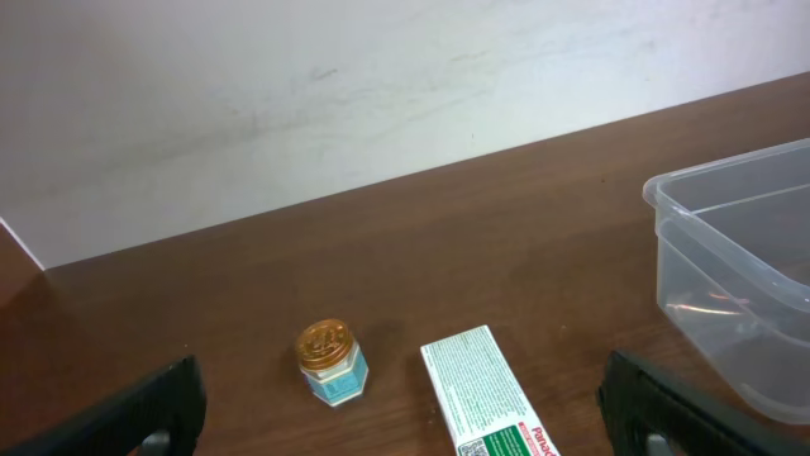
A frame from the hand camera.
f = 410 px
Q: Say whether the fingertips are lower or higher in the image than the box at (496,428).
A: In the image, the fingertips appear higher than the box at (496,428).
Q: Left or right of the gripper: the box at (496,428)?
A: My answer: right.
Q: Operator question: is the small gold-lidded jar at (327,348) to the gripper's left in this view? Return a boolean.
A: True
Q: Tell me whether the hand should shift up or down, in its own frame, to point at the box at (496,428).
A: You'd move down.
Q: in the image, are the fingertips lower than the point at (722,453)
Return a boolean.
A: False.
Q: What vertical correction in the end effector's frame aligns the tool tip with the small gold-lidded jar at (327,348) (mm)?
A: You'd move 125 mm down.
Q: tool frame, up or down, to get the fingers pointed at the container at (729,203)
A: Move down.
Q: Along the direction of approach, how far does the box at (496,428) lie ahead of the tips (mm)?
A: 81 mm forward.
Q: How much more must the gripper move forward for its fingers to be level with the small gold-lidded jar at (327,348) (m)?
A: Approximately 0.145 m.
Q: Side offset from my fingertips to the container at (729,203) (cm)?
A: Probably 22.4 cm right.
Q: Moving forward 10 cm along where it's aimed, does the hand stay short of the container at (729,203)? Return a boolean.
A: True
